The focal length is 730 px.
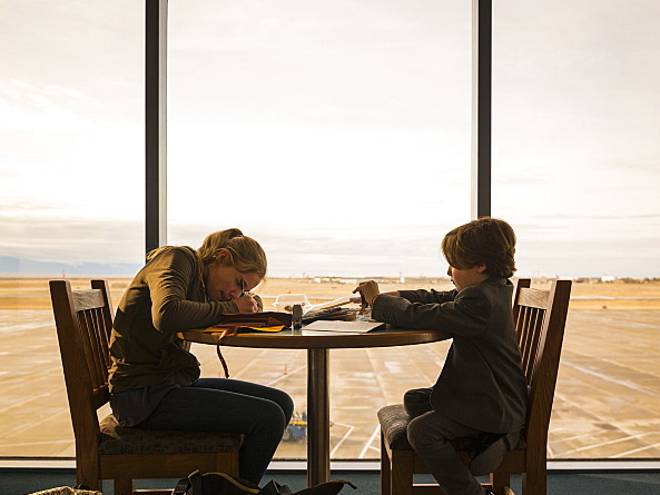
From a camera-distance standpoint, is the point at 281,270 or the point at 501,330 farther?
the point at 281,270

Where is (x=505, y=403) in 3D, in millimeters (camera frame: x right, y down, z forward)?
(489, 433, 1985)

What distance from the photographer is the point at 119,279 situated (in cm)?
336

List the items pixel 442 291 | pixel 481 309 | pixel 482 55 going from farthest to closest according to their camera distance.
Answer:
pixel 482 55, pixel 442 291, pixel 481 309

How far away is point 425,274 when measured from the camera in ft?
11.0

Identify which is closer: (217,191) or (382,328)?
(382,328)

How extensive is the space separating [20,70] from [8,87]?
0.32 ft

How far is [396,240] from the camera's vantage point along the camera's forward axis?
3424 millimetres

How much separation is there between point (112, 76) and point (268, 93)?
0.71 m

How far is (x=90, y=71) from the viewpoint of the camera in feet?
11.1

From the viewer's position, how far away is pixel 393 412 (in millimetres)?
2294

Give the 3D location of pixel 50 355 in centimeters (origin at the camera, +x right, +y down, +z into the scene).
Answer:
(-144, 56, 375)

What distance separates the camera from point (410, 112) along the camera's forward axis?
347 centimetres

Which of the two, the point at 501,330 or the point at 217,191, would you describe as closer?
the point at 501,330

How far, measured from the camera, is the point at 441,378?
2.05 metres

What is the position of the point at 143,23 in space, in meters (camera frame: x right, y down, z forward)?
(-0.84, -1.00, 3.34)

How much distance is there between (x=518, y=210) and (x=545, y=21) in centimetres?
88

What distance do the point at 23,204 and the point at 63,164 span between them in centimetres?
28

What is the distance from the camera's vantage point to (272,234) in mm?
3433

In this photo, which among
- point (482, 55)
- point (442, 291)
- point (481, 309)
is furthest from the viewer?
point (482, 55)

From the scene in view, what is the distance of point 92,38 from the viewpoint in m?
3.40

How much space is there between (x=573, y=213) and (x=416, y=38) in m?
1.10

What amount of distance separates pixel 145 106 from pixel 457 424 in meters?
2.08
